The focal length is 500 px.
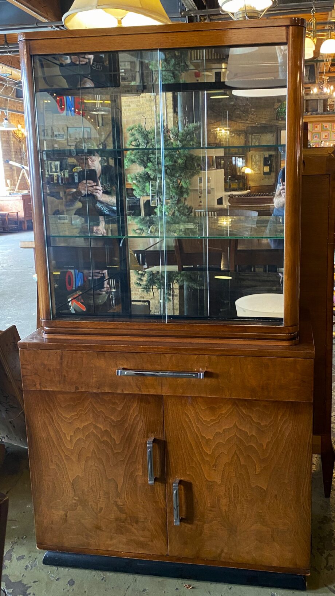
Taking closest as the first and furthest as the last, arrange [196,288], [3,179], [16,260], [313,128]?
[196,288], [16,260], [313,128], [3,179]

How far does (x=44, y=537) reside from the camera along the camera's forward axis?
190 centimetres

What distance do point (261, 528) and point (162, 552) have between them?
1.24 ft

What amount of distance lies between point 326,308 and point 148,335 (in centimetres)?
82

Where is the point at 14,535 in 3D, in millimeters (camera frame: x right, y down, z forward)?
(-638, 988, 2096)

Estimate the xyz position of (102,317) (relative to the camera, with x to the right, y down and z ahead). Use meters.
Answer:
(-0.23, 0.07, 1.80)

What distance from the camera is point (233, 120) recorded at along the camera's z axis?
5.39ft

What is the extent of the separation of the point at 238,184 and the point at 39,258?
28.5 inches

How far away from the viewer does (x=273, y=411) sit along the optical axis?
164cm

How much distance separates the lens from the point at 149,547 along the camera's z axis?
5.98 ft

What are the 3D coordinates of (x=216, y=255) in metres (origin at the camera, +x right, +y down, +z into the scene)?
(0.17, -0.15, 1.78)

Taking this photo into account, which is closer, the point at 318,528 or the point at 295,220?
the point at 295,220

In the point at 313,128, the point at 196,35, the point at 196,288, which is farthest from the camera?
the point at 313,128

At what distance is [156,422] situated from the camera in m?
1.73

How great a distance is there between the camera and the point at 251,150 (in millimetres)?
1649

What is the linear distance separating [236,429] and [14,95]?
531 inches

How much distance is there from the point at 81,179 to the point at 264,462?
3.79 ft

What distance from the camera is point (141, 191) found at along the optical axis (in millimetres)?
1751

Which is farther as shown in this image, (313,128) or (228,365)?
(313,128)

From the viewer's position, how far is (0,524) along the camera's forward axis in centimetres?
74

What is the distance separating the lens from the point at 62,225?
5.84 ft

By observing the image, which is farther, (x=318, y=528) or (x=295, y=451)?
(x=318, y=528)

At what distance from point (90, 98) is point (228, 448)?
4.20 ft
